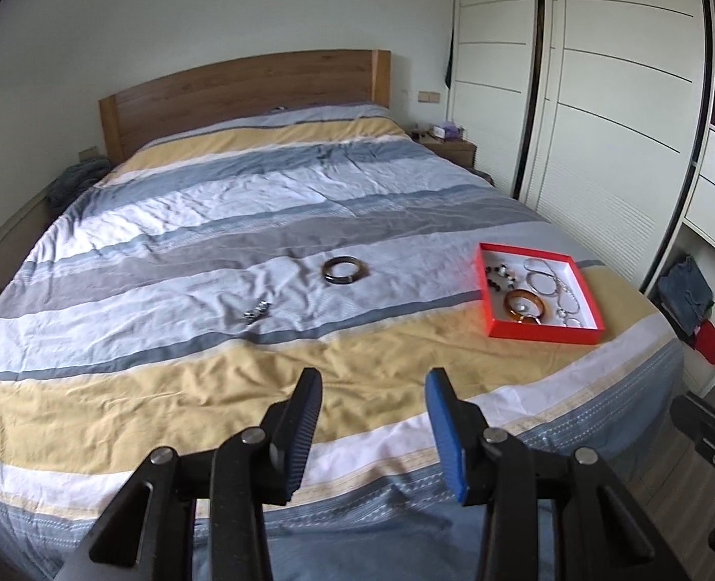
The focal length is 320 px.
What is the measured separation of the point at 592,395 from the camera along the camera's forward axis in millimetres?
324

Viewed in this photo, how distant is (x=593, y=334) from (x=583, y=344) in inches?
0.93

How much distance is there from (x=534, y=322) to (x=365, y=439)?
1.068 ft

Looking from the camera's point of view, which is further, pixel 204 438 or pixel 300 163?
pixel 300 163

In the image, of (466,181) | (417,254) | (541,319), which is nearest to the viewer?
(541,319)

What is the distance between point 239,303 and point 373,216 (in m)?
0.377

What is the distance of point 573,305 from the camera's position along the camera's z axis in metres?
0.477

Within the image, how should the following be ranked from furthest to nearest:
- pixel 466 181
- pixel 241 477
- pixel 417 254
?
pixel 466 181
pixel 417 254
pixel 241 477

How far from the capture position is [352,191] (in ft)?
2.794

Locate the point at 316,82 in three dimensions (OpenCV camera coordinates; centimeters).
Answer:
(-26.5, -124.8, 159.3)

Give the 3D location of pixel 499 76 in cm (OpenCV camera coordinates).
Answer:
(80.3, -124.5, 138.3)

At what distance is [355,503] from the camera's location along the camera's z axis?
0.819ft

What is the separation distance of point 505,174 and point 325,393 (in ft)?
5.741

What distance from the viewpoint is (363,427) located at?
1.098ft

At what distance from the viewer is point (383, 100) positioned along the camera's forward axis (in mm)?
1756

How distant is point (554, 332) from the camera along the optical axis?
406 mm

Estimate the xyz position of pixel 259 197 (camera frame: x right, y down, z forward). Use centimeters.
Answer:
(-28.1, -26.7, 85.0)

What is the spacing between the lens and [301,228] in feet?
2.229

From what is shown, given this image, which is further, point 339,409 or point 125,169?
point 125,169

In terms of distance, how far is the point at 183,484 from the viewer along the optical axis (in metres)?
0.062

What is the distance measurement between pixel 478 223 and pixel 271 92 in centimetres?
155.0

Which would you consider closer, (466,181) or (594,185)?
(466,181)

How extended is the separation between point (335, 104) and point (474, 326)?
1696mm
